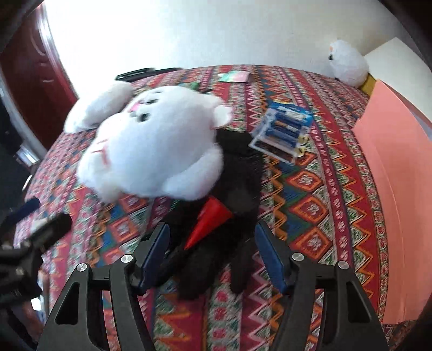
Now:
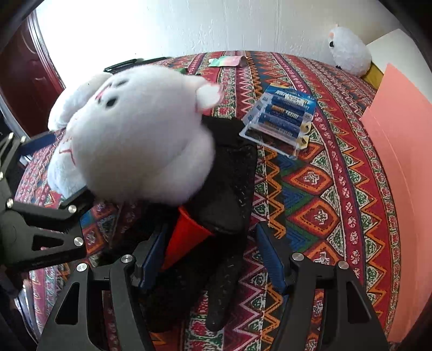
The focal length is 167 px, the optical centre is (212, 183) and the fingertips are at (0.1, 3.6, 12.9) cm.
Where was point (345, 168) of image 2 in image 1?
[335, 172]
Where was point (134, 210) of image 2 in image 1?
[164, 204]
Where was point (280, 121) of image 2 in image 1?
[282, 134]
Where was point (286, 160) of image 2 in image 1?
[286, 166]
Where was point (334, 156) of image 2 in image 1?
[326, 162]
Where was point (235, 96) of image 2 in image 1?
[244, 112]
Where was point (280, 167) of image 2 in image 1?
[281, 171]
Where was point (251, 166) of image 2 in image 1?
[259, 170]
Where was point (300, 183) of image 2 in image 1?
[297, 183]
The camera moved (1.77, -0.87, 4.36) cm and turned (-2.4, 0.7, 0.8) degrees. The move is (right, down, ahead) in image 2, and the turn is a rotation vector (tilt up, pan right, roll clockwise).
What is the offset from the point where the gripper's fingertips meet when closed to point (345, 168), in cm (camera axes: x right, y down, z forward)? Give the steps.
Match in image 1: (335, 172)
Lens distortion: too large to triangulate
Estimated depth ≈ 14.3 cm
Right of the camera ≈ 14.9 cm
Down from the camera ≈ -1.7 cm
Offset = (right, down, depth) − fingertips = (14.9, -1.7, 14.3) − (0.1, 3.6, 12.9) = (14.8, -5.3, 1.4) cm
Between the fingers? no
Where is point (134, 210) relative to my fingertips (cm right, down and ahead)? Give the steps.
Match in image 1: (164, 204)
Lens distortion: too large to triangulate
Estimated depth ≈ 14.4 cm
Right of the camera ≈ -7.4 cm
Down from the camera ≈ 2.6 cm
Offset = (right, down, depth) − fingertips = (-7.4, 2.6, 14.4) − (0.1, 3.6, 12.9) = (-7.5, -1.0, 1.5) cm
Between the fingers? no
